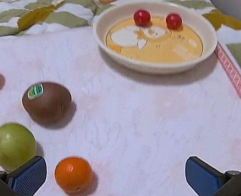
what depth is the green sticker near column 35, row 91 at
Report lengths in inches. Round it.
About 10 inches.
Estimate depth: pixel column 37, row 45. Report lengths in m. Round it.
I'd estimate 0.40 metres.
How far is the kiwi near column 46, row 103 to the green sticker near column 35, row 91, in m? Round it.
Close to 0.02 metres.
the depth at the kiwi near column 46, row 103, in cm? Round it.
Its depth is about 26 centimetres.
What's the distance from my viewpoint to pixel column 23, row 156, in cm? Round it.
The camera is 22 centimetres from pixel column 23, row 156.
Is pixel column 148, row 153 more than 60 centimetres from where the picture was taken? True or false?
False
